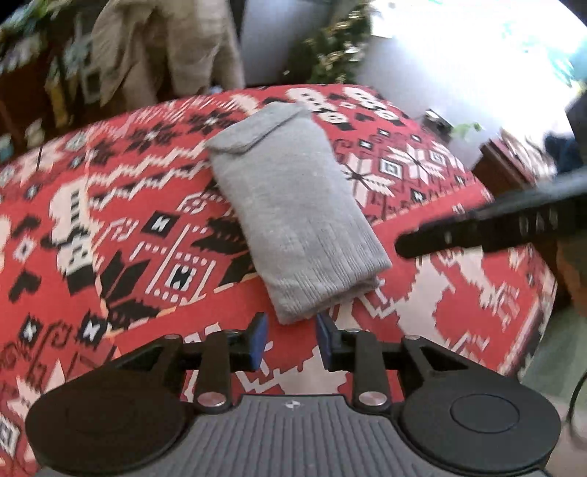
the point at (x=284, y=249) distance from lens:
19.0 cm
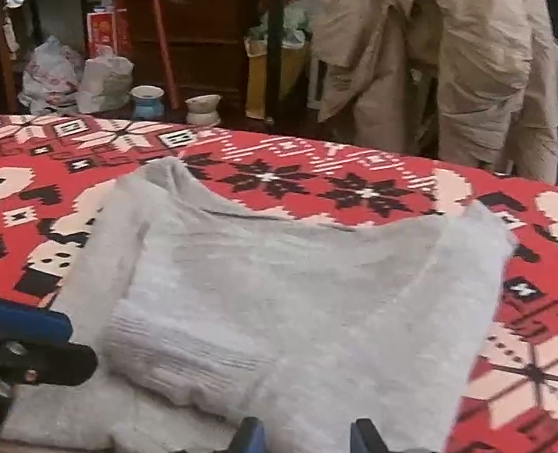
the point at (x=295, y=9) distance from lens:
167.5 cm
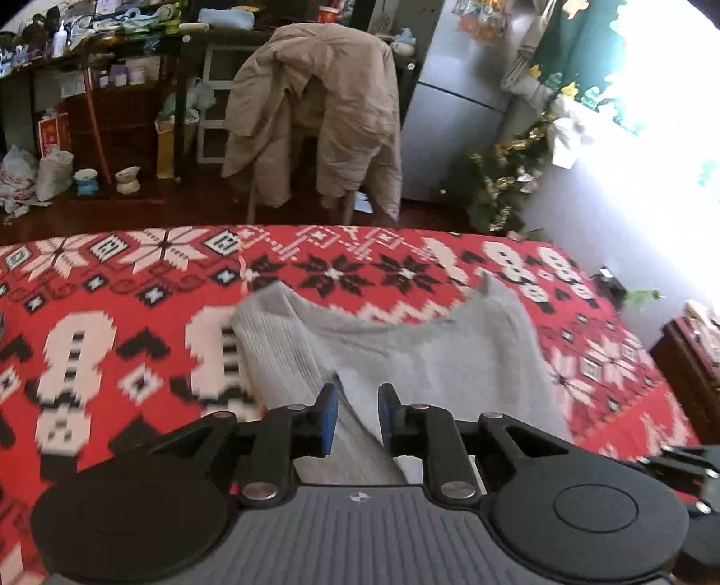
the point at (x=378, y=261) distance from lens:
36.3 cm
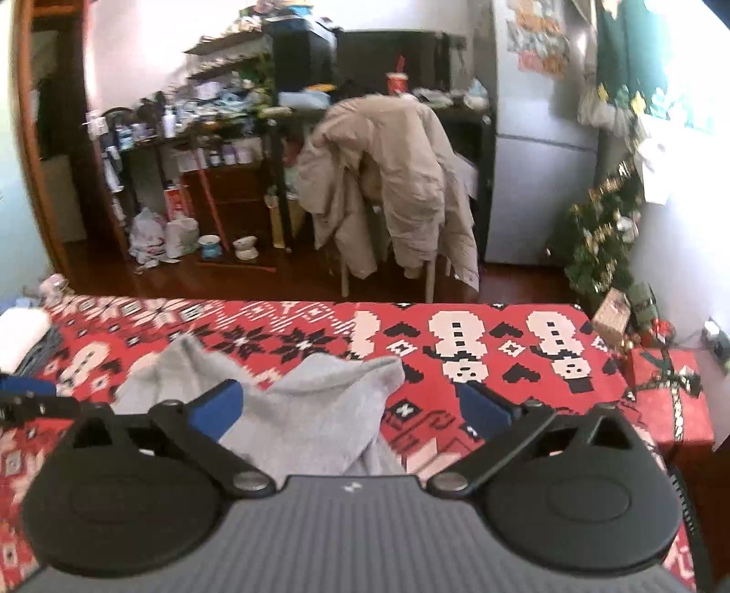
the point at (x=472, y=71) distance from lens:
146.9 cm
